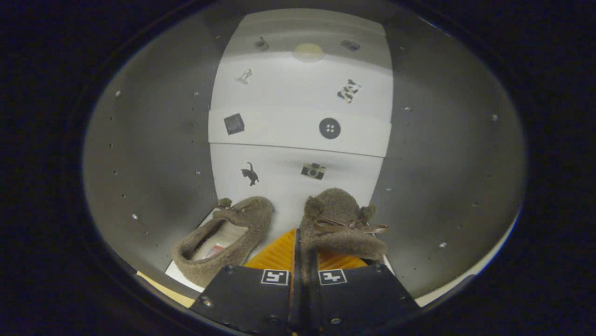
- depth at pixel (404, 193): 19.4 cm
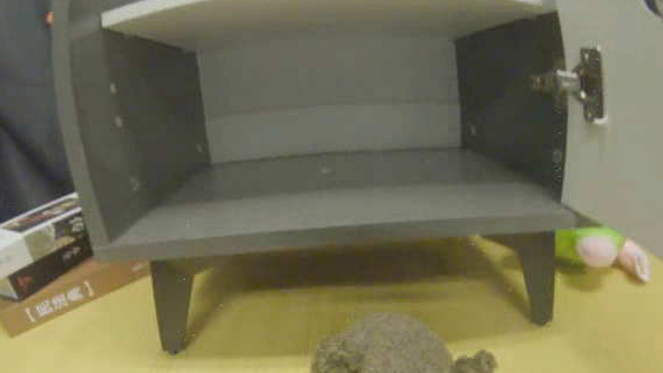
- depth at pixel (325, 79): 45.0 cm
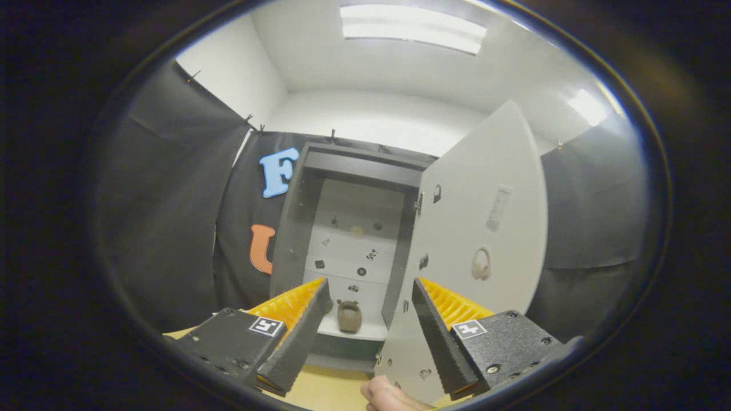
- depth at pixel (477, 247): 19.9 cm
